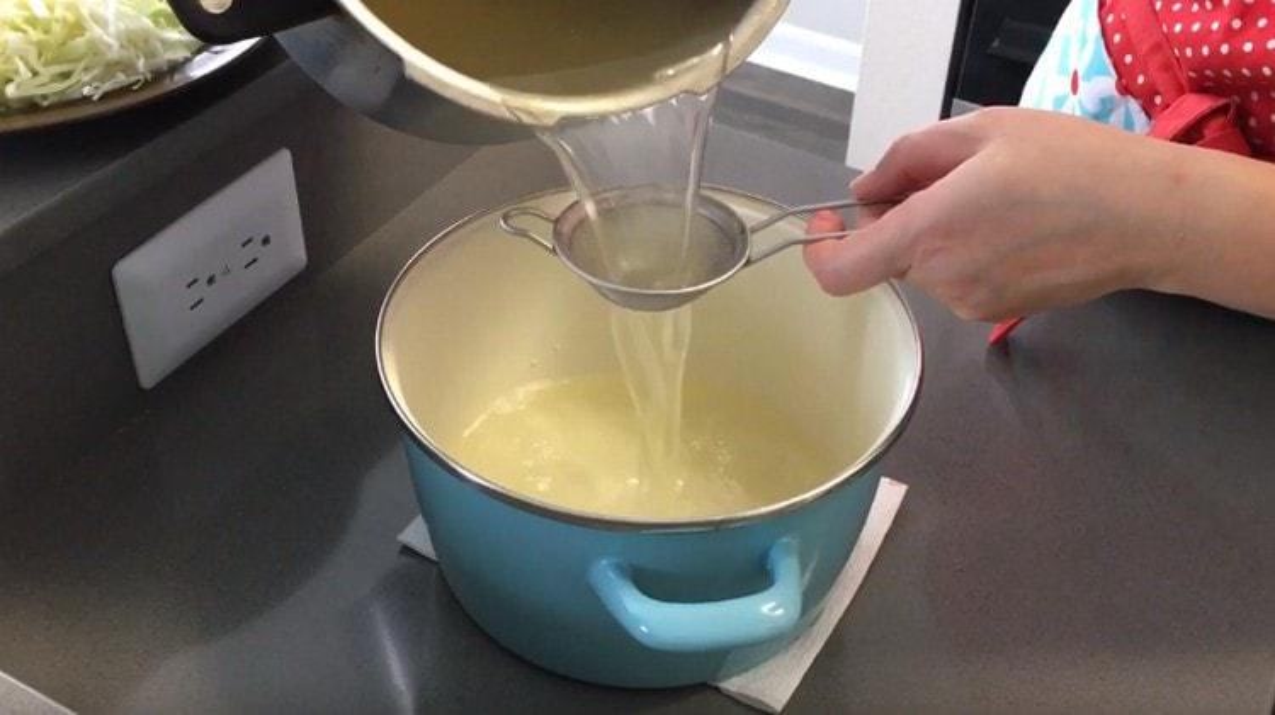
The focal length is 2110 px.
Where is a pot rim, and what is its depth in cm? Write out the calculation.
Position in the image: (623, 520)
Opposite edges: (378, 372), (883, 454)
Span in pixels = √((883 − 378)² + (454 − 372)²) = 512 px
Physical span ≈ 19.3 cm
Depth = focal length × physical span / span in pixels = 2110 × 19.3 / 512 = 79.5 cm
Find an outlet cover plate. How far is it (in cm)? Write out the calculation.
Position in the image: (209, 267)
Opposite edges: (131, 350), (294, 177)
Span in pixels = √((294 − 131)² + (350 − 177)²) = 238 px
Physical span ≈ 10.9 cm
Depth = focal length × physical span / span in pixels = 2110 × 10.9 / 238 = 96.6 cm
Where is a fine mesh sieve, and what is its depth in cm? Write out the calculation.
Position in the image: (657, 242)
Opposite edges: (507, 231), (891, 201)
Span in pixels = √((891 − 507)² + (231 − 201)²) = 385 px
Physical span ≈ 16.9 cm
Depth = focal length × physical span / span in pixels = 2110 × 16.9 / 385 = 92.6 cm
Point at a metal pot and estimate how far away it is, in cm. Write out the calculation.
Position in the image: (638, 562)
Opposite edges: (388, 394), (867, 506)
Span in pixels = √((867 − 388)² + (506 − 394)²) = 492 px
Physical span ≈ 19.9 cm
Depth = focal length × physical span / span in pixels = 2110 × 19.9 / 492 = 85.3 cm
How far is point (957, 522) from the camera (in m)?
0.94
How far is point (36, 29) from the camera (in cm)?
89.2
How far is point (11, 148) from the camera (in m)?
0.89
